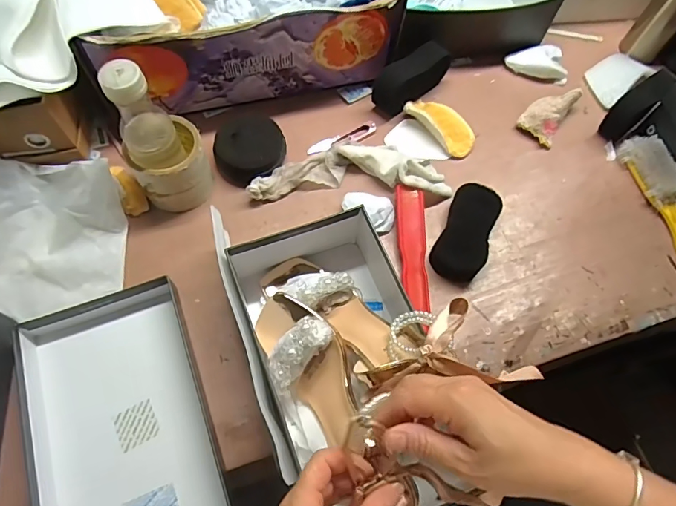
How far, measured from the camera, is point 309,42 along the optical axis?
22.51 inches

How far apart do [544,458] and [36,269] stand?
0.55 metres

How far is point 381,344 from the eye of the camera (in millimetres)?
443

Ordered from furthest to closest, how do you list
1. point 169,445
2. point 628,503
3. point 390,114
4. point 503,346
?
point 390,114
point 503,346
point 169,445
point 628,503

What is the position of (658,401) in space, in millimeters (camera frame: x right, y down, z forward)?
(742, 345, 1033)

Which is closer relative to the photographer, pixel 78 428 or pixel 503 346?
pixel 78 428

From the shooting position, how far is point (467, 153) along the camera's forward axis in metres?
0.63

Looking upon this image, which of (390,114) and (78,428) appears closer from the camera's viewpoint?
(78,428)

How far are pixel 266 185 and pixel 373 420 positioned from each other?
34.3cm

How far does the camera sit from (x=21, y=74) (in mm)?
472

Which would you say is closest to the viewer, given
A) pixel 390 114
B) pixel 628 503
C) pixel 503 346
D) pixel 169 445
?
pixel 628 503

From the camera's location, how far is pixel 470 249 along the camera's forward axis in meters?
0.54

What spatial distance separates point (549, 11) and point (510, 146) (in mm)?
218

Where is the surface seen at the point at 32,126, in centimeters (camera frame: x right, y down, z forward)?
(-36.0, -14.9, 52.5)

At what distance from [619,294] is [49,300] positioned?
68.1 centimetres

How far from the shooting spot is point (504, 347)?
0.52 meters

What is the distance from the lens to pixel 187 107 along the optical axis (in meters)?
0.62

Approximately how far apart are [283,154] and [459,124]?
0.821ft

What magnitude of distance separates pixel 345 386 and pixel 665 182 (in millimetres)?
503

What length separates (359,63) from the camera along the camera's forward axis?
630 mm

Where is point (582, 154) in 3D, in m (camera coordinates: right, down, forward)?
(0.353, -0.142, 0.645)

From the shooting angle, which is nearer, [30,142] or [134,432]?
[134,432]

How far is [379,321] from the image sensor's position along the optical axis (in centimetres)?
47.4
